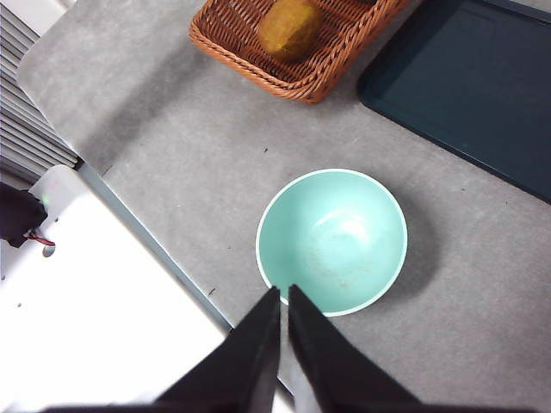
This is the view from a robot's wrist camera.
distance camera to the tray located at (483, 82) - 36.1 cm.
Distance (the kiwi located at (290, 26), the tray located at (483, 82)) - 19.4 cm.
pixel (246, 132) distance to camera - 43.4 cm.
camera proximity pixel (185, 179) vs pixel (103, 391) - Pixel (103, 391).
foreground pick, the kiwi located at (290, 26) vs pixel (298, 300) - Pixel (298, 300).
